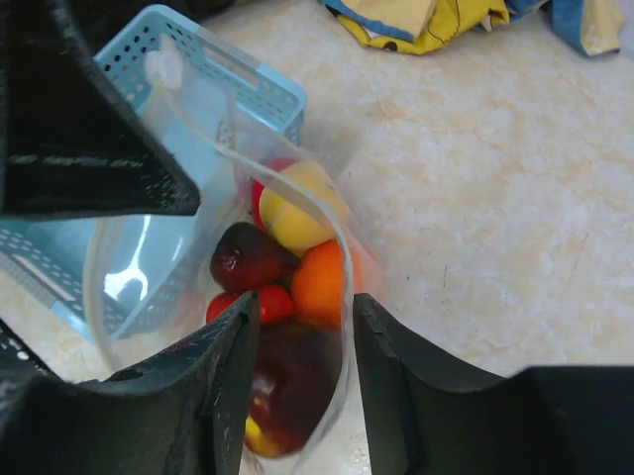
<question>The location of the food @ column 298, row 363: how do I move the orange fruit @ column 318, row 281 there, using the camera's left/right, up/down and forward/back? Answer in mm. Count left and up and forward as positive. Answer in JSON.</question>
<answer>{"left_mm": 11, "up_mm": -39, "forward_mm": -58}</answer>
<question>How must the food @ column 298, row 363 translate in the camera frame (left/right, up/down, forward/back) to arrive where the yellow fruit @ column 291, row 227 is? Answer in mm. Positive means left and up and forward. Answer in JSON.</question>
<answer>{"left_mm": 8, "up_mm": 77, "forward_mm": 59}</answer>
